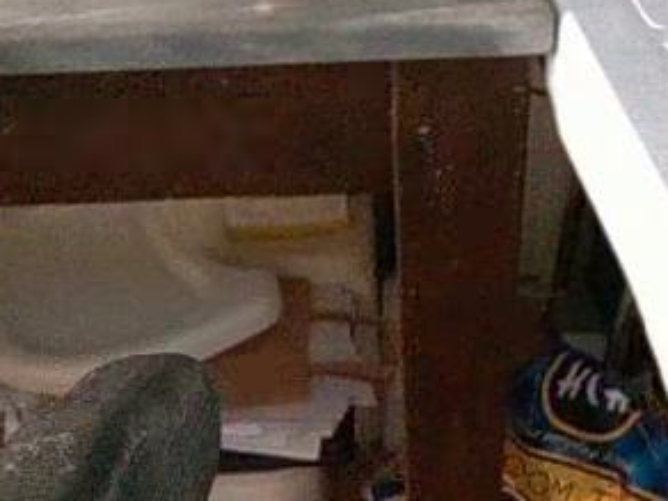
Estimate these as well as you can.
### Give the depth of pixel (186, 101) relative to the camera. Don't use digits.
Forty-one centimetres

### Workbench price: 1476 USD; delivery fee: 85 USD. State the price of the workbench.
The workbench price is 1476 USD.

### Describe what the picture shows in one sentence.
A dark wooden table with a grey top stands over a pale curved plastic-looking object and some papers, with a blue and gold item with white lettering at the lower right.

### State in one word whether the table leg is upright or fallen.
Upright

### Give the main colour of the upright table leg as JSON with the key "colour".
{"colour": "brown"}

### is pixel (99, 383) nearer to camera compared to the white tub at (101, 300)
Answer yes or no.
Yes

